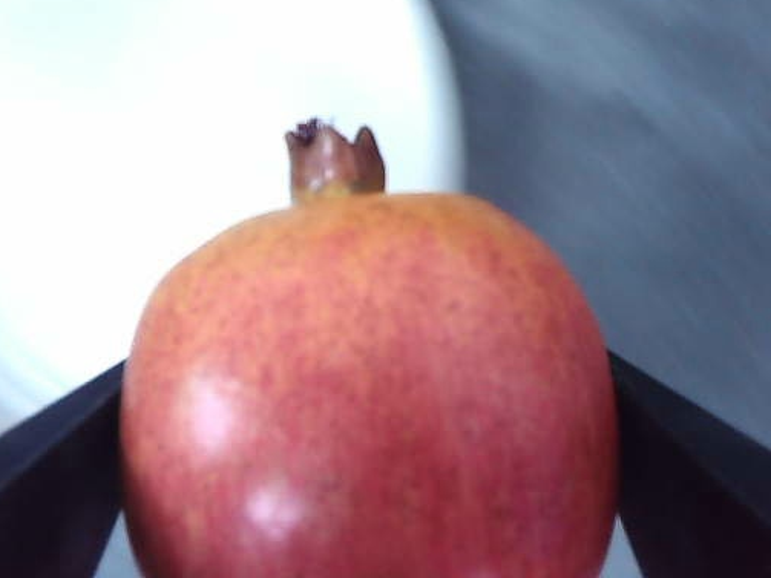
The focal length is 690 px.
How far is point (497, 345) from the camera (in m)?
0.084
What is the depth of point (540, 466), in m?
0.080
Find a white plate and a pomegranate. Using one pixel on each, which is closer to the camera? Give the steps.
White plate: pixel (106, 26), depth ≈ 23.5 cm
Pomegranate: pixel (370, 385), depth ≈ 7.9 cm
Compare the depths: 7.9 < 23.5
Answer: pomegranate
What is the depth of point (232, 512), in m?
0.077
